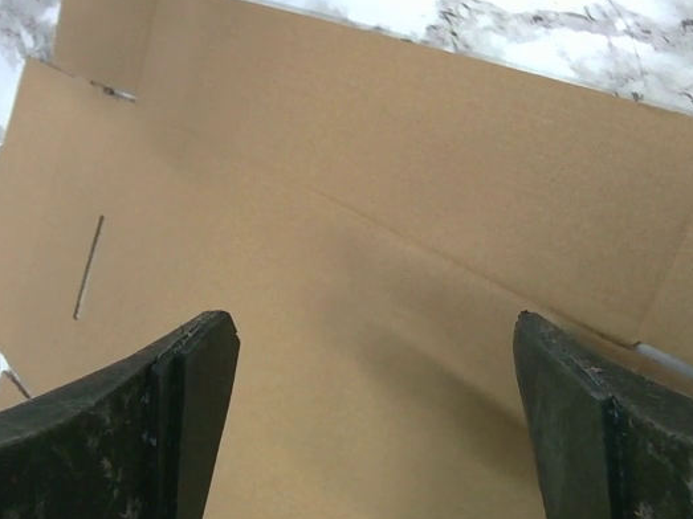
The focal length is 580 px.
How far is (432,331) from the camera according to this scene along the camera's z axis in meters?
0.182

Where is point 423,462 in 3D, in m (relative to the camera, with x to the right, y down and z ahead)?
(0.025, 0.064, 0.181)

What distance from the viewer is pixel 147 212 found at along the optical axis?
28.3 cm

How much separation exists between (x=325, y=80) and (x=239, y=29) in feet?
0.192

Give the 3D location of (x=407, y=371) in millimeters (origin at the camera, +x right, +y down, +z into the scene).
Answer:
(20, 36, 187)

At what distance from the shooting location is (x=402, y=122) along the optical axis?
193 millimetres

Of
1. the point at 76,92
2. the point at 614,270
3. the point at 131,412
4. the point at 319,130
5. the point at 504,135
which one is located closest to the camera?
the point at 131,412

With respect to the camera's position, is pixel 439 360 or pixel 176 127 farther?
pixel 176 127

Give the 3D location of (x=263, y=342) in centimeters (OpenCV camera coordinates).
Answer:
(-3.2, 3.2, 22.9)

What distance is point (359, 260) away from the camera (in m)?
0.201

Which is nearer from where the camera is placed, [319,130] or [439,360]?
[439,360]

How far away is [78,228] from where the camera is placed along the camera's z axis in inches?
12.69

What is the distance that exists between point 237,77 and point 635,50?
0.160 meters

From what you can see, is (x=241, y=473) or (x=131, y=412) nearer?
(x=131, y=412)

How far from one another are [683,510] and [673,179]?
0.105 m

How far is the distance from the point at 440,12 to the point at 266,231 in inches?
4.09

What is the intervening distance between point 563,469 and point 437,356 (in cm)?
7.8

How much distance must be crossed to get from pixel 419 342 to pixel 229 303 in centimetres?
9.2

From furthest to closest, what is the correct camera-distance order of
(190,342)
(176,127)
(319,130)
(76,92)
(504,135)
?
(76,92) → (176,127) → (319,130) → (504,135) → (190,342)

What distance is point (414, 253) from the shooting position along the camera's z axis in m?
0.187

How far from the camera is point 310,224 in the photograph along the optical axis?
0.217 metres

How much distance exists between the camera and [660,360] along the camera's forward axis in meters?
0.140

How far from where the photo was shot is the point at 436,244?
18.2cm
